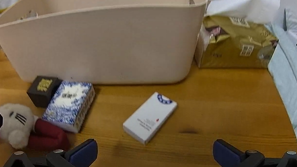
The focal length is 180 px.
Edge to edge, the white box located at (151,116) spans 3.3 cm.
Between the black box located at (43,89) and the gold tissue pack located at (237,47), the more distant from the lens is the gold tissue pack.
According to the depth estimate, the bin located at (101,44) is 17.9 cm from the camera.
